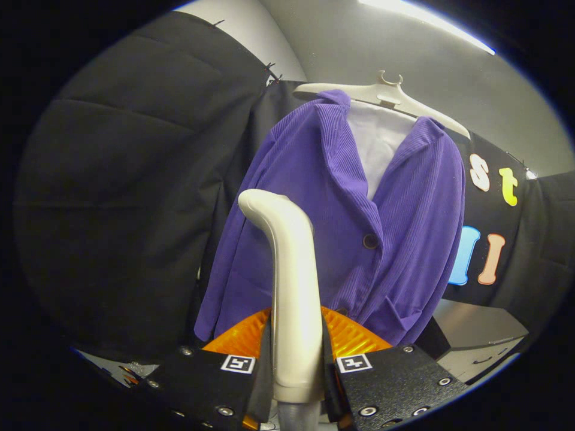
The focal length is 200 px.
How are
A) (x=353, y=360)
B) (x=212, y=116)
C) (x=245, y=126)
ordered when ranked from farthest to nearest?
1. (x=245, y=126)
2. (x=212, y=116)
3. (x=353, y=360)

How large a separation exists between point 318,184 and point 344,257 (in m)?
0.114

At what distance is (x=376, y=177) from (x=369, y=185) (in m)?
0.019

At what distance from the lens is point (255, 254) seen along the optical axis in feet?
0.887

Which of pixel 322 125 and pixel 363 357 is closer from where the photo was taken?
pixel 363 357

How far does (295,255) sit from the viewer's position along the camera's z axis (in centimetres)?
13.4

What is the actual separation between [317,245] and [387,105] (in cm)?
32.8

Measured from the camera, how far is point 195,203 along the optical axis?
2.452 feet

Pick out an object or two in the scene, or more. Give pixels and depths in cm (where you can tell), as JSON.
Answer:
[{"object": "white hanger", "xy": [386, 93]}, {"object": "purple corduroy jacket", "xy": [338, 222], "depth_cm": 24.4}, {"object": "white shirt", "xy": [379, 143], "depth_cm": 27.1}]

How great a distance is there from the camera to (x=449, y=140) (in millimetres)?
228

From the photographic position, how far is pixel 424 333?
290mm

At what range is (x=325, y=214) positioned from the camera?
250 millimetres

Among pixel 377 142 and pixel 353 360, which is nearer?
pixel 353 360

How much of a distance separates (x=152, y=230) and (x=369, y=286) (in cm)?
70.6

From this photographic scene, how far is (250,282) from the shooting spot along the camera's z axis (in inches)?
10.48

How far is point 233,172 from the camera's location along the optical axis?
853 millimetres

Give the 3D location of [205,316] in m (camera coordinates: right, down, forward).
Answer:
(-0.150, 0.205, 0.287)

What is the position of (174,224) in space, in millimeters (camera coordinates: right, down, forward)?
(-436, 34, 669)
